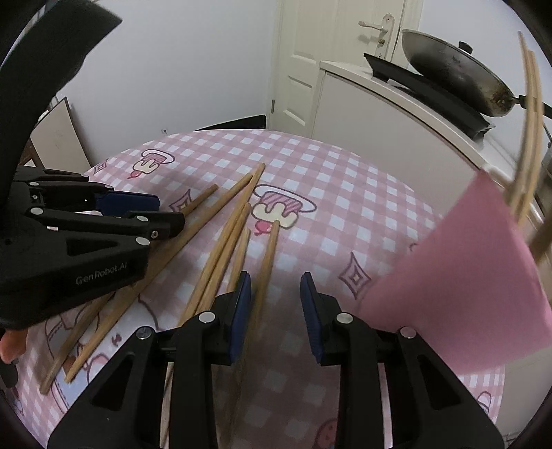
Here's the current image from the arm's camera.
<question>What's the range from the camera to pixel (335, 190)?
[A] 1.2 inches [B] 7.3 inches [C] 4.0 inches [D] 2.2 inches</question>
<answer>[B]</answer>
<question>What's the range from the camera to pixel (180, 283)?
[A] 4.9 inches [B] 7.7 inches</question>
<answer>[A]</answer>
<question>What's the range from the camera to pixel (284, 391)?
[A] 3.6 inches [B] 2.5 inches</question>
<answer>[A]</answer>
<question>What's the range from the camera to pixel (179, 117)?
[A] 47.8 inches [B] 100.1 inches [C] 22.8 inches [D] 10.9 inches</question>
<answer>[A]</answer>
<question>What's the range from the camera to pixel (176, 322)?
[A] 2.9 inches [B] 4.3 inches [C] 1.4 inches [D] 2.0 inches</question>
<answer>[B]</answer>
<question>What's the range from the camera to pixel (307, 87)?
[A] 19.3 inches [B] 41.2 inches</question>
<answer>[B]</answer>
